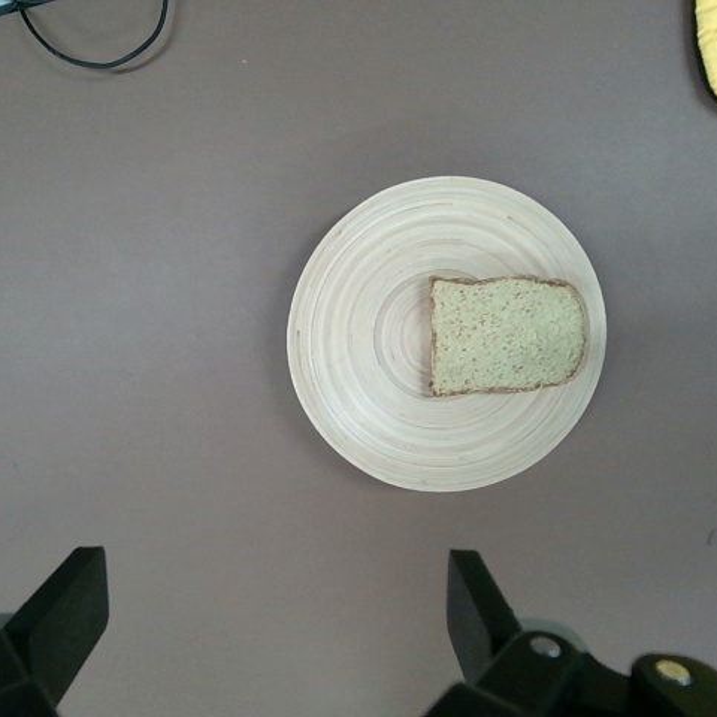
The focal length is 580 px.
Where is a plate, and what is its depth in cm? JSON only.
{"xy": [360, 320], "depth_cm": 58.0}
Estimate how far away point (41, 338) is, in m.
0.613
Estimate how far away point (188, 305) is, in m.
0.602
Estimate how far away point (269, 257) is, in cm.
59.4
